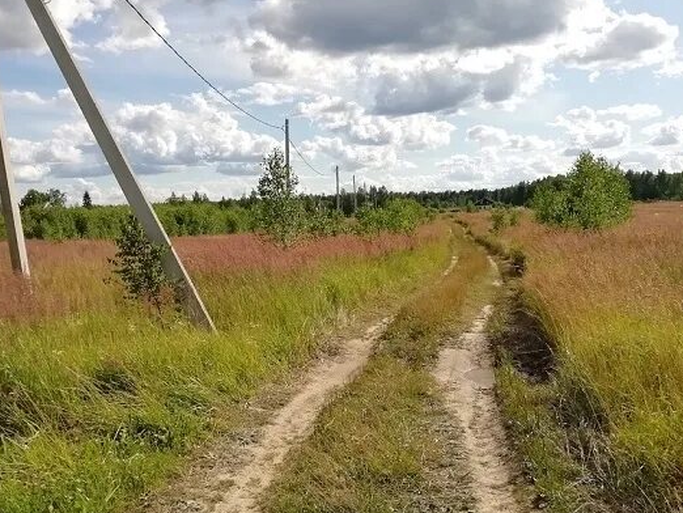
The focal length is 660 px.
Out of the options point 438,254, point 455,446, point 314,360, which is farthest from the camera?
point 438,254

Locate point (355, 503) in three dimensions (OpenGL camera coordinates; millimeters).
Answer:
(86, -1583, -4316)

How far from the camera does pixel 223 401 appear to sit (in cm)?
642

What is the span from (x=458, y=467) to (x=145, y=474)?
7.61 ft

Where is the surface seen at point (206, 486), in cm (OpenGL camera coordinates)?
(-99, -167, -484)

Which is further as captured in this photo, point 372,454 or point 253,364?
point 253,364

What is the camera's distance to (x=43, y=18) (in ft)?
25.6

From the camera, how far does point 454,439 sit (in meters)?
5.78

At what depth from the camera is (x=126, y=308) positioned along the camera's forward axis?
26.9ft

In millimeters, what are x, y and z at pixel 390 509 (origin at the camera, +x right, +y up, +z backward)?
(310, -1612, -4288)

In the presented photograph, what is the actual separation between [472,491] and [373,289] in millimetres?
9512

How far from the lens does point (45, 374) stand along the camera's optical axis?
228 inches

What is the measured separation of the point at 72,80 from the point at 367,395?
5.18m

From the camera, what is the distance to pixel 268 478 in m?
4.97

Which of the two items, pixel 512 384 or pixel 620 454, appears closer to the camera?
pixel 620 454

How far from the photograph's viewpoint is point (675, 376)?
5.39m

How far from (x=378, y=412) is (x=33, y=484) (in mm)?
3077

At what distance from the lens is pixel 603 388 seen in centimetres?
570

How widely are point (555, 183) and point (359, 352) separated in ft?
85.7

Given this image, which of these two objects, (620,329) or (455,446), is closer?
(455,446)

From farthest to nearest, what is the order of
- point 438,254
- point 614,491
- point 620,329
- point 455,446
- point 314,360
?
point 438,254 → point 314,360 → point 620,329 → point 455,446 → point 614,491

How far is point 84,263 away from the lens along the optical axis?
41.9 ft

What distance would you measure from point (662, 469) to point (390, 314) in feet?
27.0
